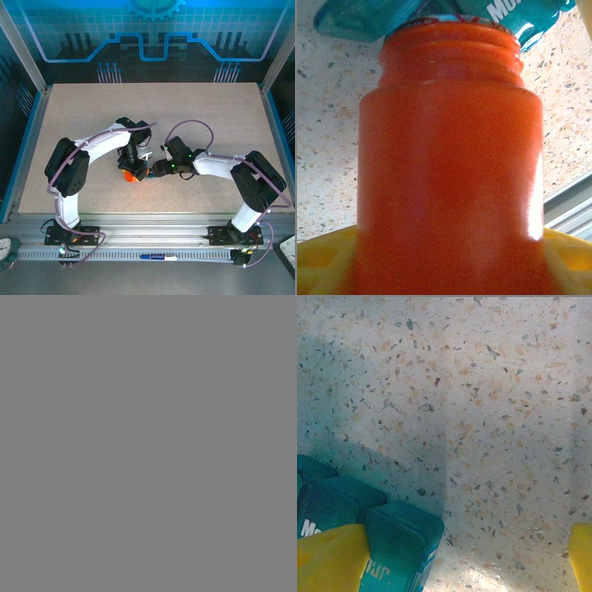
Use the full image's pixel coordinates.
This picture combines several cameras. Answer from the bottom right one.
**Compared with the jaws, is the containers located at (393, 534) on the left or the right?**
left

